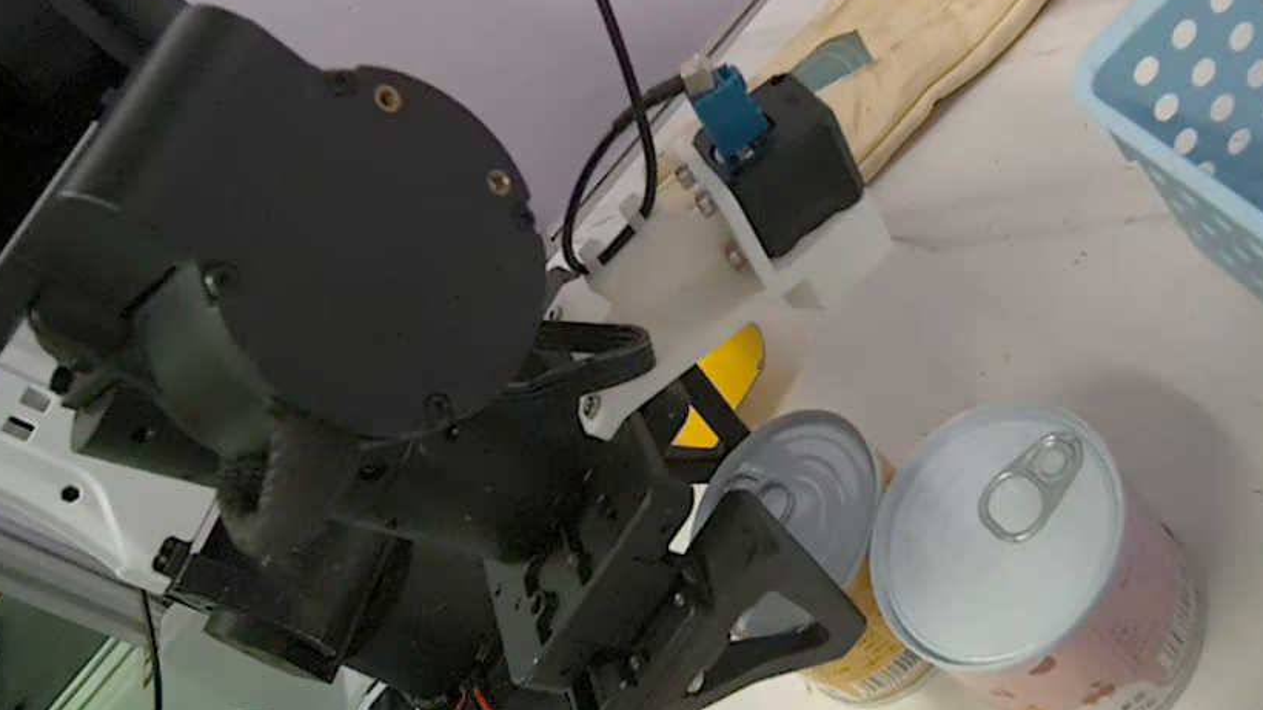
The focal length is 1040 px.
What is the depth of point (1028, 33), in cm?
47.7
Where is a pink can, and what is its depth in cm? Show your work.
Location: (1029, 570)
Endpoints: (969, 684), (1118, 470)
Size in the image = sqrt((1118 - 969)^2 + (684 - 470)^2) = 261 px
Real size: about 6.5 cm
Distance = focal length * real size / size in the image = 1040 * 6.5 / 261 = 25.9 cm
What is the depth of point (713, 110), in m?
0.250
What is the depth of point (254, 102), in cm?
15.2
